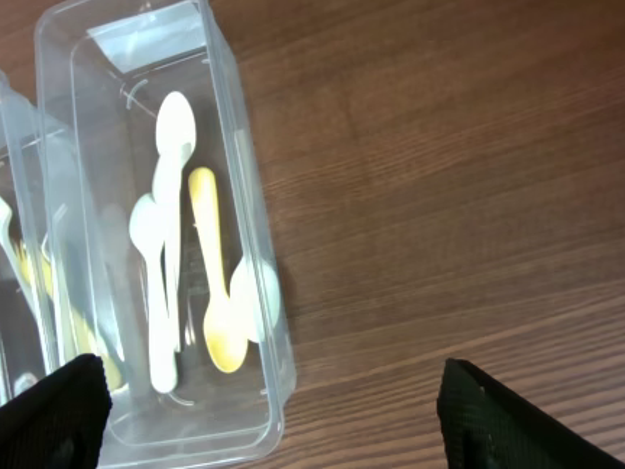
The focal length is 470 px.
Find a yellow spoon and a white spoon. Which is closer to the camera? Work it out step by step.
Yellow spoon: at (226, 340), depth ~ 34.7 cm
White spoon: at (146, 223), depth ~ 38.9 cm
Comparison: 34.7 < 38.9
Answer: yellow spoon
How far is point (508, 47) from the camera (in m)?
0.355
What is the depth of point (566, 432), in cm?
6.5
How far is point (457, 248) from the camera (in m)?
0.336
